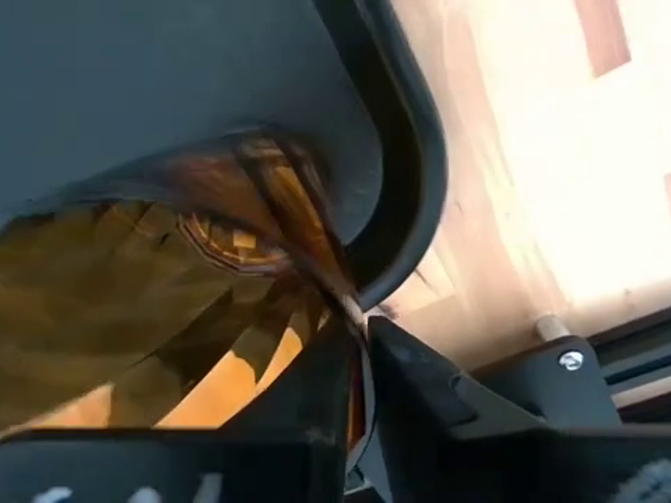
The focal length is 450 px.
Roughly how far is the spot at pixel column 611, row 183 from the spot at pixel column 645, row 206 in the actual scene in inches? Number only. 0.7
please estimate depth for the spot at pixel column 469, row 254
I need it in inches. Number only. 7.9
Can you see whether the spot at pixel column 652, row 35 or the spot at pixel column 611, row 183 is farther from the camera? spot at pixel column 611, row 183
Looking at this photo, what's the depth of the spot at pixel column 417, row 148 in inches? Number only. 6.6
